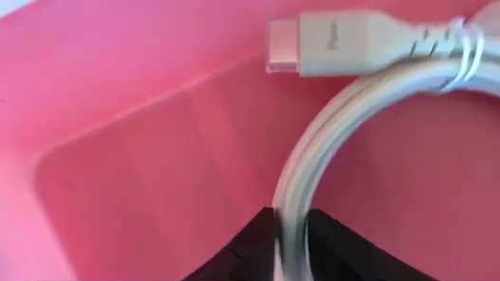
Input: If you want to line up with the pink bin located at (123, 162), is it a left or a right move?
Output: Left.
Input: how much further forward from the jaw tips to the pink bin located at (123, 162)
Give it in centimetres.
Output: 2.5 centimetres.
